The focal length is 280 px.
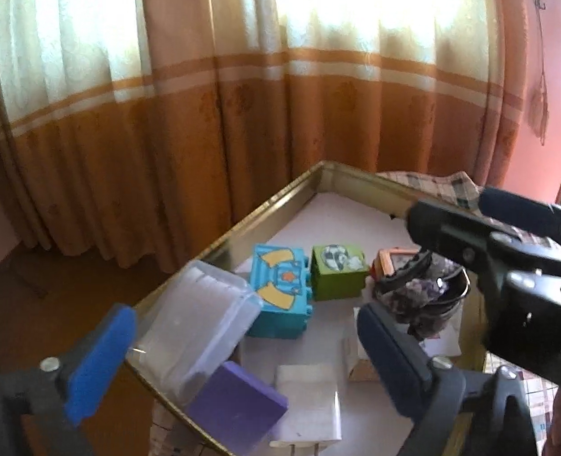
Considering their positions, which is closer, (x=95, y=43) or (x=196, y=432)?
(x=196, y=432)

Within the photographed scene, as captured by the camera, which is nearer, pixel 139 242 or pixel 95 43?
pixel 95 43

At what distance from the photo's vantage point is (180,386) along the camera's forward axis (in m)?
0.111

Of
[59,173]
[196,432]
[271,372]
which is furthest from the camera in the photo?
[59,173]

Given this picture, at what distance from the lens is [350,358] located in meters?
0.156

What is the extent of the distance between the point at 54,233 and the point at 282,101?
1.190m

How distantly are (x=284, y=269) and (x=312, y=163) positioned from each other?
20.44 inches

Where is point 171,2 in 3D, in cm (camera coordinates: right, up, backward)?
(-21.6, 49.2, -41.0)

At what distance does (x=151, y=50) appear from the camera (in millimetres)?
456

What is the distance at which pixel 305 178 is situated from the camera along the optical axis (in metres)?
0.287

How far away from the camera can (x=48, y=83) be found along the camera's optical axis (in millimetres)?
578

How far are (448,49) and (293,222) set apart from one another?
26.01 inches

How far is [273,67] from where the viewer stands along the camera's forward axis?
1.777ft

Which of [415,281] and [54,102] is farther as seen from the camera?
[54,102]

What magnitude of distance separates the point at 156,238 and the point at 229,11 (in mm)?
738

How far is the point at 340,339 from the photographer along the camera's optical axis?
0.181m

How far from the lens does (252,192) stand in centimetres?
77.0

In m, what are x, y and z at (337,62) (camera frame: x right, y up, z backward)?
(0.145, 0.381, -0.547)

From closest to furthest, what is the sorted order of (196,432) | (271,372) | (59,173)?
(196,432)
(271,372)
(59,173)

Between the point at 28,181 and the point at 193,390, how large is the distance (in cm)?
129.3

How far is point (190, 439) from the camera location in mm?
121

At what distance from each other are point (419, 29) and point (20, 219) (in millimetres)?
1834

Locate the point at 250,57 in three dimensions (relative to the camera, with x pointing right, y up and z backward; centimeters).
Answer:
(-6.1, 40.5, -55.9)
